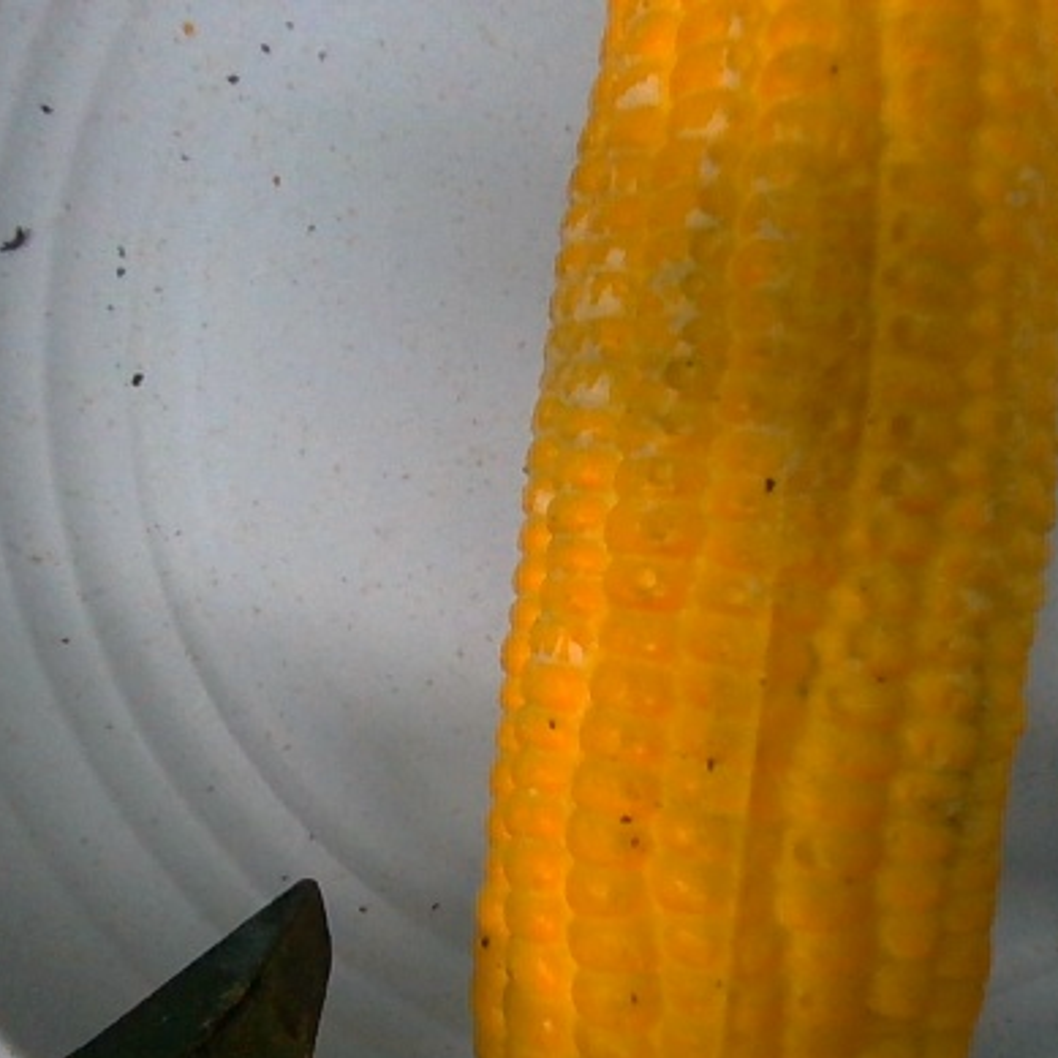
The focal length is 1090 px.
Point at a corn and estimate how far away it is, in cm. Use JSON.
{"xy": [800, 441], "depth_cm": 8.5}
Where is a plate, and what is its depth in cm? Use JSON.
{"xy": [169, 286], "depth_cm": 12.7}
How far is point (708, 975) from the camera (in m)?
0.087
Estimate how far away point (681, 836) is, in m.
0.087
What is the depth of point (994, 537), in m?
0.089
